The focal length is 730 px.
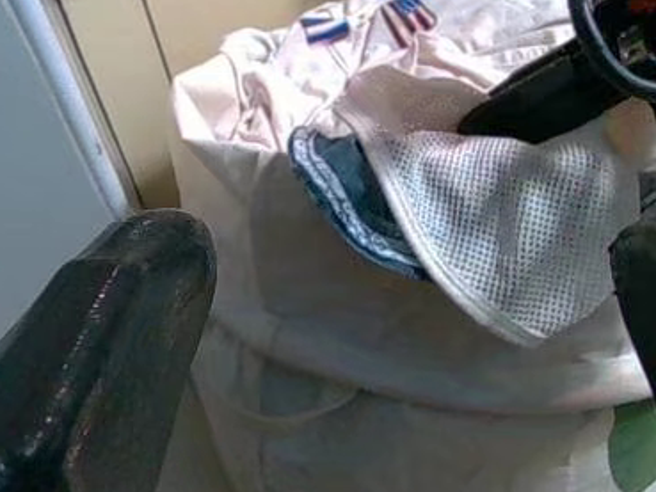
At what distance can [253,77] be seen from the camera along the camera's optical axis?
19.64 inches

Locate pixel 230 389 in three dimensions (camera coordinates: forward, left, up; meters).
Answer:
(0.403, 0.054, -0.078)

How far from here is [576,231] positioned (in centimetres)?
28.1

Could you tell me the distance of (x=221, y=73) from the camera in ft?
1.55

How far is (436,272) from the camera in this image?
0.912 feet

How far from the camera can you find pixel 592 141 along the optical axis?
283 mm

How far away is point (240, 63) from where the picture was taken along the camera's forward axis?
504 millimetres

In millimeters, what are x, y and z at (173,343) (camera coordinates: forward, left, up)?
(88, 19, -12)

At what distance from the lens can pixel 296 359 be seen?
14.59 inches

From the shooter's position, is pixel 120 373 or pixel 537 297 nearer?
pixel 120 373

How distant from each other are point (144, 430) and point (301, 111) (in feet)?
1.39

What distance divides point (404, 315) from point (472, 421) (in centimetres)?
7.9

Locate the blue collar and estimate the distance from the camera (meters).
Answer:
(338, 189), 0.288 meters

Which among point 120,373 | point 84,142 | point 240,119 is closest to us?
point 120,373

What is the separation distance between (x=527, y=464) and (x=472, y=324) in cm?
11.1

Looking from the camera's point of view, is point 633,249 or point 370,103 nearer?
point 633,249

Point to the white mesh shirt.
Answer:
[527, 224]

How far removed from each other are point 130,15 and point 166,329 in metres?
0.54

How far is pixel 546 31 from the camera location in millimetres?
491
